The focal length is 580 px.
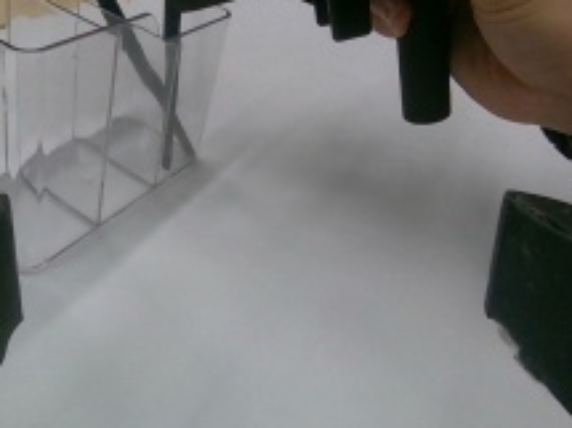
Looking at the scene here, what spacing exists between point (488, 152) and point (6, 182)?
319 mm

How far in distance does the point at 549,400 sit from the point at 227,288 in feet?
0.46

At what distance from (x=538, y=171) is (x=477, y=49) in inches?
6.40

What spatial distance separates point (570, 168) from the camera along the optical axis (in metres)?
0.42

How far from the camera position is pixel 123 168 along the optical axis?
248 millimetres

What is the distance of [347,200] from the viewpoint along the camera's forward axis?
32.6 cm

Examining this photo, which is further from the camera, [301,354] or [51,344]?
[301,354]

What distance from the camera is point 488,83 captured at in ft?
0.91

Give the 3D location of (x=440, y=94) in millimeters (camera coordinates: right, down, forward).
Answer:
(73, -58, 289)

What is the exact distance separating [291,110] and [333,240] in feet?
0.41

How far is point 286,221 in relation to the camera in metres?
0.30

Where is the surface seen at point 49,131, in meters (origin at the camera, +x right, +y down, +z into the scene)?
(-0.082, -0.028, 0.189)

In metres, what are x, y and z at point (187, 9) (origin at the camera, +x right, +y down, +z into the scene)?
(-0.042, -0.087, 0.239)

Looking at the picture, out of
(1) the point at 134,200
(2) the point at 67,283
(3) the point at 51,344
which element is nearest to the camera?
(3) the point at 51,344

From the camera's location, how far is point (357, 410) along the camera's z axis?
225 mm

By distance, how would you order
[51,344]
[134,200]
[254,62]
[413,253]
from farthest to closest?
[254,62]
[413,253]
[134,200]
[51,344]

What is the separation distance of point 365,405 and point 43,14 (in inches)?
7.64

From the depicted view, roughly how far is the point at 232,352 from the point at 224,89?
0.707 feet

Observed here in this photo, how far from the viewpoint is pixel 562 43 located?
241mm

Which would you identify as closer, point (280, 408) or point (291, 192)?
point (280, 408)

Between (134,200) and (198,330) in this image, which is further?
(134,200)

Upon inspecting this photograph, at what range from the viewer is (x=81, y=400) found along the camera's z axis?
0.634 ft

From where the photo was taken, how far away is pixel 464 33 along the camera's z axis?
278mm
